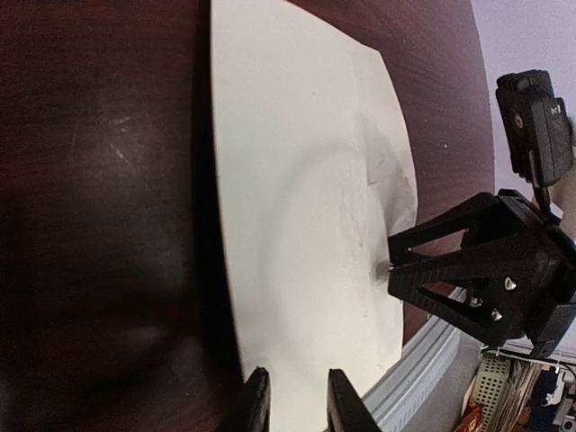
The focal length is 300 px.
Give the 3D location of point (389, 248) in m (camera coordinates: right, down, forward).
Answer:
(0.059, 0.015, 0.184)

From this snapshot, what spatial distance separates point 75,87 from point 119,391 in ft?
0.351

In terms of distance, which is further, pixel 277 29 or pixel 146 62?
pixel 277 29

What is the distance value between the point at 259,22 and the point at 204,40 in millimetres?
32

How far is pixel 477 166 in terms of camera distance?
0.413 m

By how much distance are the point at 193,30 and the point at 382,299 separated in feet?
0.620

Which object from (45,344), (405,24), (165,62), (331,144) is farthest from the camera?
(405,24)

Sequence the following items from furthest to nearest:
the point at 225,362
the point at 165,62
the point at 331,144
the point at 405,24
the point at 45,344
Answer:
the point at 405,24 → the point at 331,144 → the point at 225,362 → the point at 165,62 → the point at 45,344

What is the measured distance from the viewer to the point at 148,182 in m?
0.095

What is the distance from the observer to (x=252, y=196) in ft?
0.402

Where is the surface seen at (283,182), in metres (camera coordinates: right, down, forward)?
(-0.005, -0.019, 0.133)

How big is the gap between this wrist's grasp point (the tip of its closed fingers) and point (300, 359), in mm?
53

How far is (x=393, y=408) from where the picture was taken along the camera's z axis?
251mm

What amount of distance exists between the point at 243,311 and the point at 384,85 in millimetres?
176

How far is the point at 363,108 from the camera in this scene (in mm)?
175

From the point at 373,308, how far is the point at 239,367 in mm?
99

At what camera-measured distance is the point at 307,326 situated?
5.78 inches

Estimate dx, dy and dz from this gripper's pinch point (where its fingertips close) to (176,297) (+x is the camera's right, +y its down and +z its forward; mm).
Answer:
(-45, -26, 12)

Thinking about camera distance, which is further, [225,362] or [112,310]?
[225,362]

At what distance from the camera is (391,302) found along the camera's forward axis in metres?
0.206

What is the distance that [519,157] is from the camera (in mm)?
126

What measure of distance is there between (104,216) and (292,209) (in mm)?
80

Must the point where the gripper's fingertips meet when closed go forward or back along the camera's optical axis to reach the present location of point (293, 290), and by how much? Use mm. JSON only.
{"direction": "forward", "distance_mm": 47}

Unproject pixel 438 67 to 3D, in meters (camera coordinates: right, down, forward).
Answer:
(0.161, -0.178, 0.284)

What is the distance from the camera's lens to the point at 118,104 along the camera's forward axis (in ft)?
0.275

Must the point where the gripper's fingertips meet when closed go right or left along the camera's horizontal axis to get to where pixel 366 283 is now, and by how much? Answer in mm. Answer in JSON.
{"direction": "right", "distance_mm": 42}

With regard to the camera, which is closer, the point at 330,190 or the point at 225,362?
the point at 225,362
